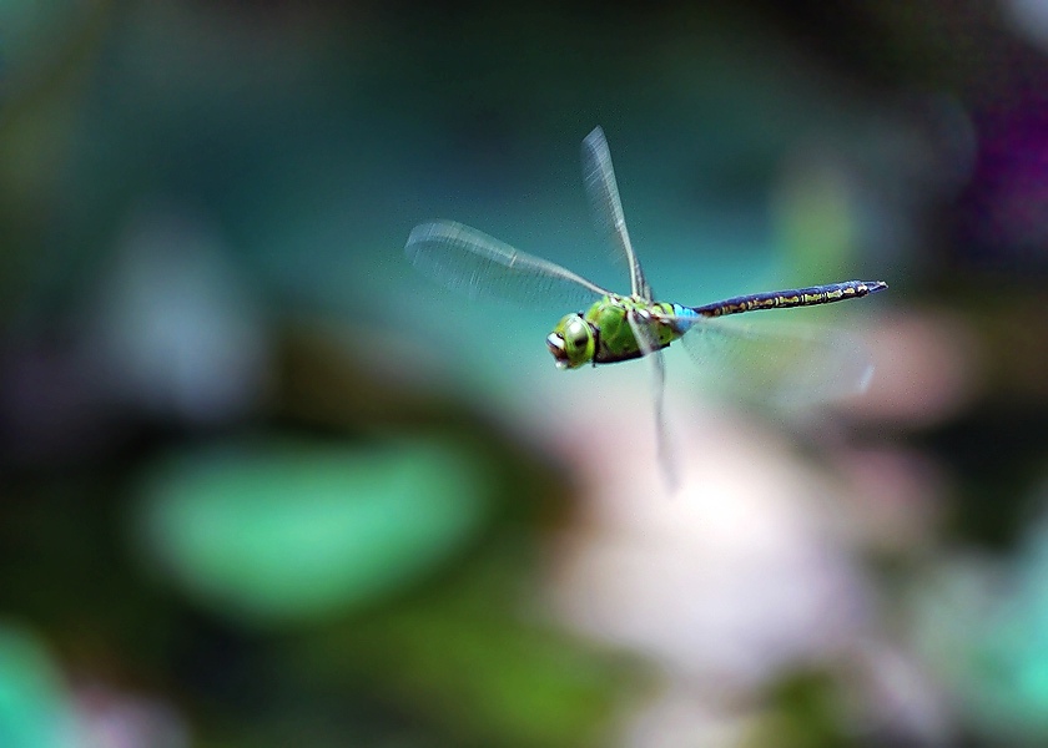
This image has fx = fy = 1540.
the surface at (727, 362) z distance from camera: 28.5 cm.
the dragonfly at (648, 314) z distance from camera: 31.2 cm.
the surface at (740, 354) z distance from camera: 28.6 cm.
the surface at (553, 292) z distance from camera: 31.4 cm.
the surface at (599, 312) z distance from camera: 31.2 cm.
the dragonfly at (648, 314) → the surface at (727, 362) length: 3.1 cm.
